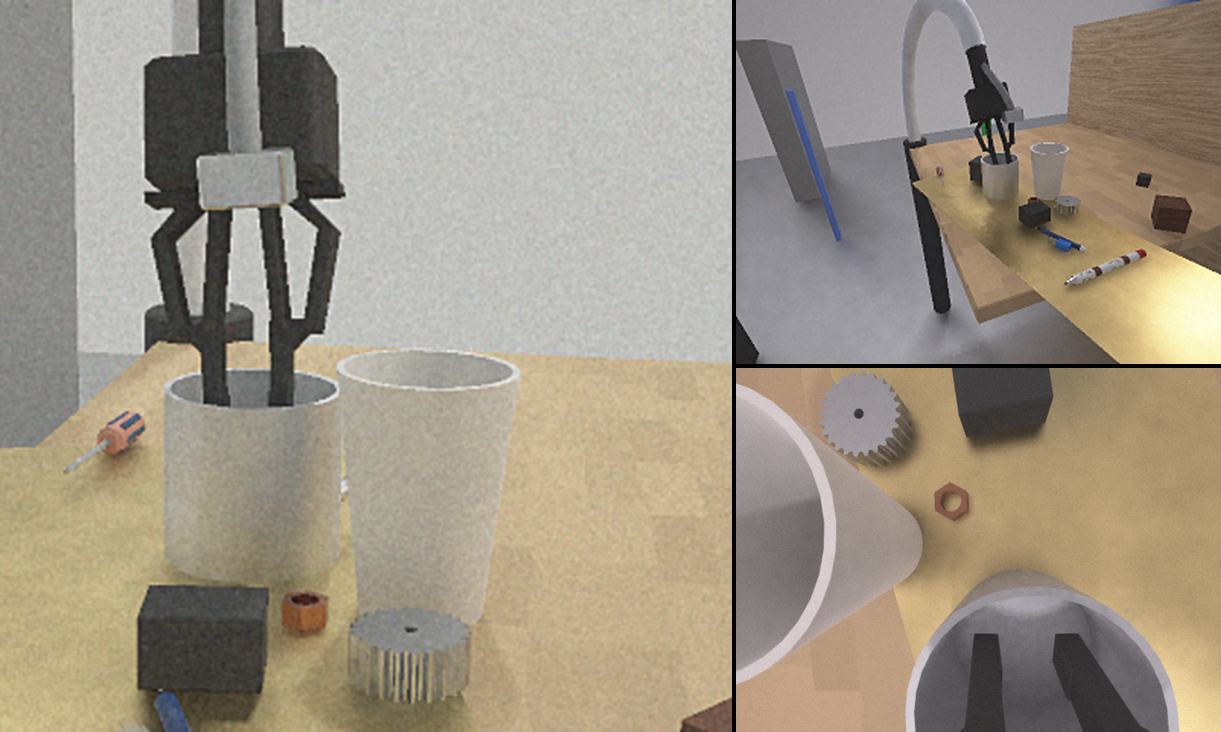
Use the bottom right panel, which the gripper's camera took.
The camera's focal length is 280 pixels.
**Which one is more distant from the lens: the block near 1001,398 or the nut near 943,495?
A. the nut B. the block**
A

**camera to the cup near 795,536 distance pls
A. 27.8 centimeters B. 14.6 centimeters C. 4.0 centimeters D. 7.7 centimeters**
B

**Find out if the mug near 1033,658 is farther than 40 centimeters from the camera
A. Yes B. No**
B

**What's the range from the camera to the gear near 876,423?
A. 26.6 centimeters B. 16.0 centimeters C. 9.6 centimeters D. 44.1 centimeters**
B

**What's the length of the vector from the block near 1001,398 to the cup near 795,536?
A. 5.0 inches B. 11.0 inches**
A

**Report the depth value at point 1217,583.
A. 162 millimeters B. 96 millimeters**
A

